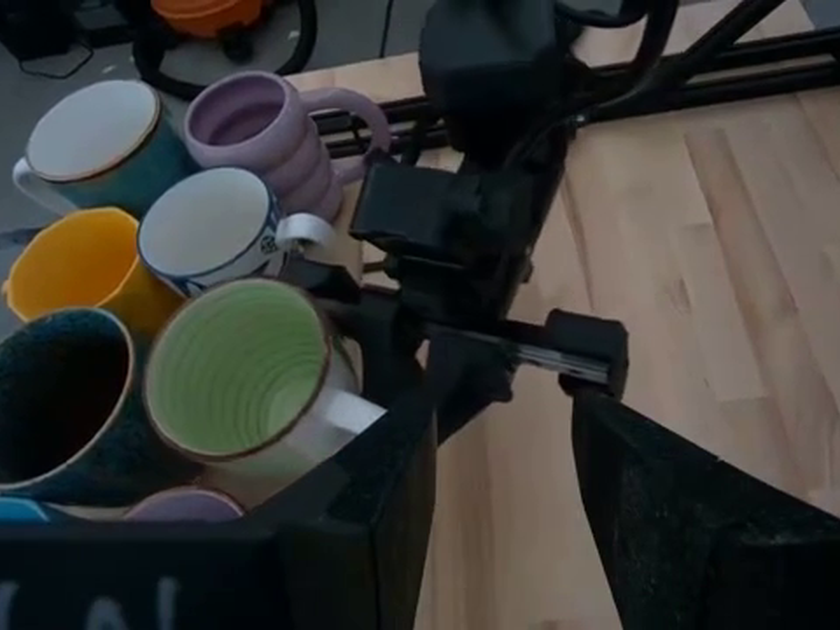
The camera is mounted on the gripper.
(1) So how far away from us is the blue mug at <105, 158> in this picture, in millimeters?
Solution: 355
(2) Estimate the vertical offset, in the gripper's own frame, from the end-effector axis to the ribbed lilac mug at <261, 105>. Use millimeters. Positive means up.
Solution: 62
(3) what's the forward distance to the dark mug at <51, 440> from the fingertips along the approach axis
Use millimeters.
Solution: 184
(4) need to line up on the blue mug at <105, 158>, how much each way
Use millimeters. Count right and up as positive.
Solution: (-236, 31)
(5) How would the gripper need to translate, in its own coordinates, for its tips to touch the white handle at <35, 189>, in millimeters? Count right and up and forward as positive.
Solution: (-312, 7, 305)
